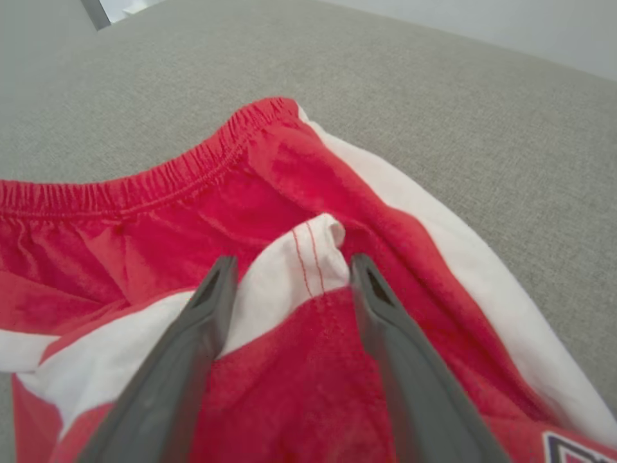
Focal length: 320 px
**Which one's nearer, pixel [172, 76] or pixel [193, 256]? Reply in plain English.**
Out of pixel [172, 76] and pixel [193, 256], closest to the camera is pixel [193, 256].

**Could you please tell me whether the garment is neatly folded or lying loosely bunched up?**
The garment is lying loosely bunched up.

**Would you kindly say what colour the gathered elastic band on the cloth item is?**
The gathered elastic band is red.

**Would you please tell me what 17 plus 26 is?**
17 plus 26 is 43.

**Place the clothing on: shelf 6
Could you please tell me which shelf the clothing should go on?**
The clothing should go on shelf 6.

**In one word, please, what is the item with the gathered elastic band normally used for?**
Wearing

**Next: pixel [105, 99] or the garment near [148, 238], which is closer to the camera? Reply in plain English.**
Between the garment near [148, 238] and pixel [105, 99], the nearer to the camera turns out to be the garment near [148, 238].

